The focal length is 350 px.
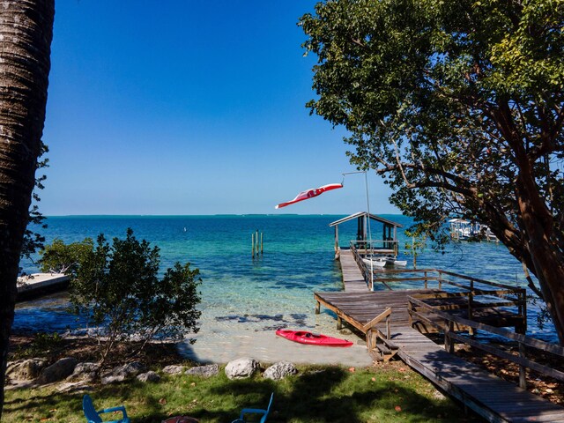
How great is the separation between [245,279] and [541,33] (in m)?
28.9

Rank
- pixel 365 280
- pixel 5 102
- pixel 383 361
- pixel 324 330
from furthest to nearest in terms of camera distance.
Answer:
pixel 365 280, pixel 324 330, pixel 383 361, pixel 5 102

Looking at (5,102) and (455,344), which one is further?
(455,344)

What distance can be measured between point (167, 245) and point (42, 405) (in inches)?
2591

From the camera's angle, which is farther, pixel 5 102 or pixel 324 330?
pixel 324 330

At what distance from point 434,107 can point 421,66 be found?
3.53 ft

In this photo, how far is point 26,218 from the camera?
2.83 m

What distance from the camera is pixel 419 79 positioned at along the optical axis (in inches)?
349

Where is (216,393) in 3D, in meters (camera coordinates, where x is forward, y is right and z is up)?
(8.65, -1.62, -4.50)

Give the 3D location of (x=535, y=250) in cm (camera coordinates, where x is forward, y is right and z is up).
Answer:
(811, 587, -91)

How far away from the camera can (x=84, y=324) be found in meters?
17.6

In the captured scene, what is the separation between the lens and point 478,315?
14.8 metres

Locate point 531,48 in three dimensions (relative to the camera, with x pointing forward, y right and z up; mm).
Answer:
(6129, 4378, 2864)

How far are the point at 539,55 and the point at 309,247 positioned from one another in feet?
199

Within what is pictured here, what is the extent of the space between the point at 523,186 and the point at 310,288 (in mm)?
21388

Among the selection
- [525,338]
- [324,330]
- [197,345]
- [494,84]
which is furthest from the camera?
[324,330]

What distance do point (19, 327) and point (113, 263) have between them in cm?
1226

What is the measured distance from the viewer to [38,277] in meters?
26.8

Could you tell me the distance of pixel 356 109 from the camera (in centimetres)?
890

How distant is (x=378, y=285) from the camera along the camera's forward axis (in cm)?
3112

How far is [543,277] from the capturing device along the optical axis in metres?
8.38

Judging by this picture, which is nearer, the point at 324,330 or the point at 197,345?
the point at 197,345

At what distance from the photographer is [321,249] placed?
60750 millimetres
